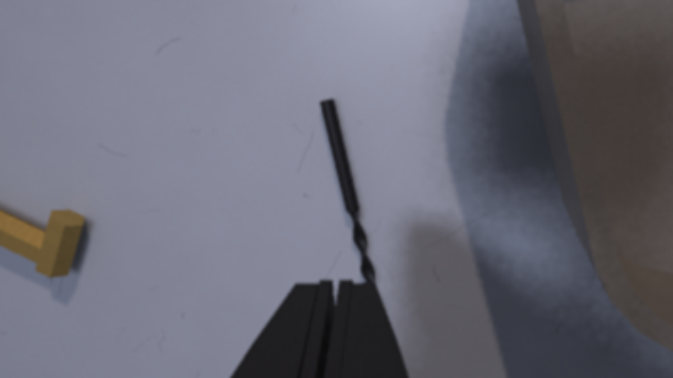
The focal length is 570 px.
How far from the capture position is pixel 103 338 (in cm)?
17.5

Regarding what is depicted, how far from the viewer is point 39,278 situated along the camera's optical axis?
0.571 ft

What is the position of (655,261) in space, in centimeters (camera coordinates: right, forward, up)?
(7.6, 12.8, -1.7)

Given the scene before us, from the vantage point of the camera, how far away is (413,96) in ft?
0.443

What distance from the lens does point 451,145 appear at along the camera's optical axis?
0.445ft

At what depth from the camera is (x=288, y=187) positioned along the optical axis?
0.149 metres

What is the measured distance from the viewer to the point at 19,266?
0.175 m

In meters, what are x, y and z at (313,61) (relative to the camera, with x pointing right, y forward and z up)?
(-0.005, 0.138, 0.031)

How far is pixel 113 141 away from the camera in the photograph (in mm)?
157

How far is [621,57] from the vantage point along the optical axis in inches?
4.68

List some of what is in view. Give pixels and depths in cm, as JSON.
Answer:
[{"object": "hex key", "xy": [17, 231], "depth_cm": 16.3}]
